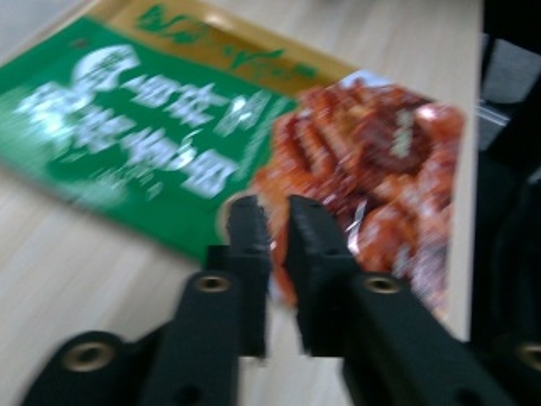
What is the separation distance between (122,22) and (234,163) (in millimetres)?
117

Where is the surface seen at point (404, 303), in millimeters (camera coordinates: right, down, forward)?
(23, 18, 66)

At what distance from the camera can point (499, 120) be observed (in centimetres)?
135.0

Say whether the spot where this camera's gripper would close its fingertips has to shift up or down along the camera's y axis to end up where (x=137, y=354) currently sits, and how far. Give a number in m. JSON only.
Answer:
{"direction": "down", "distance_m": 0.016}

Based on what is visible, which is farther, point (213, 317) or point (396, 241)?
point (396, 241)

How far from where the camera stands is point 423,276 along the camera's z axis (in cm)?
16.7

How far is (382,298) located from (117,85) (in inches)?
6.58

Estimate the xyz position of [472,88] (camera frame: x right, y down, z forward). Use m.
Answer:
(0.141, -0.080, 0.268)

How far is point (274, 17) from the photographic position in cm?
25.6

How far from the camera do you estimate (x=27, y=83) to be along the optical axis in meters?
0.163

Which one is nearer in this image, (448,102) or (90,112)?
(90,112)

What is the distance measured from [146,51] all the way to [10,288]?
13.7 centimetres

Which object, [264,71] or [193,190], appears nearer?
[193,190]

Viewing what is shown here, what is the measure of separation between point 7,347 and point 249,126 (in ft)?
0.439

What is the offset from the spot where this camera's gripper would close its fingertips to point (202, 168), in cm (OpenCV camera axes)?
(-3.1, -2.3, 4.8)

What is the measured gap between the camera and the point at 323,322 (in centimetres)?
7.8

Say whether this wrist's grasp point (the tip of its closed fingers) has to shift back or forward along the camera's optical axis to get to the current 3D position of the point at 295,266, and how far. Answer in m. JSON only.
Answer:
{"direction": "back", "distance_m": 0.027}

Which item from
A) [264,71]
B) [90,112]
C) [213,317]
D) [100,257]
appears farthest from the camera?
[264,71]

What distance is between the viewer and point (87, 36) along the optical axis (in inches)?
7.57

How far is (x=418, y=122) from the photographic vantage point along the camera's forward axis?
21.9cm

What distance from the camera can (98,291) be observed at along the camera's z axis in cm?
13.7

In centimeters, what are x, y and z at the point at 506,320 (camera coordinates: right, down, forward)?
(13.6, 6.8, 22.2)

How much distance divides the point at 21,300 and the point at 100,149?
0.068 m

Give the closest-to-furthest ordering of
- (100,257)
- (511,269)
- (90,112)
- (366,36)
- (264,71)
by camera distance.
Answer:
(100,257)
(90,112)
(264,71)
(511,269)
(366,36)

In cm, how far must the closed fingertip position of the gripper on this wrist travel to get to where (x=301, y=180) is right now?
6.1

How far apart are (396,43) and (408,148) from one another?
0.374ft

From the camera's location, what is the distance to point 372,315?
0.063 meters
